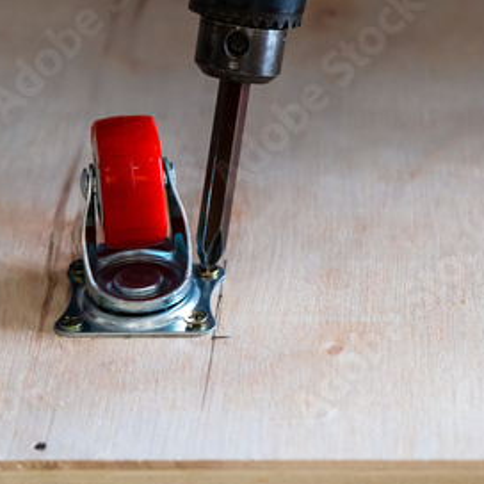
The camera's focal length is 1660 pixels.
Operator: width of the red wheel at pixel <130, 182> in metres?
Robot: Around 0.02 m
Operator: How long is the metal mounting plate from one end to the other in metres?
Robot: Around 0.04 m
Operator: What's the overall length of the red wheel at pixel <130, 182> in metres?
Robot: Around 0.03 m
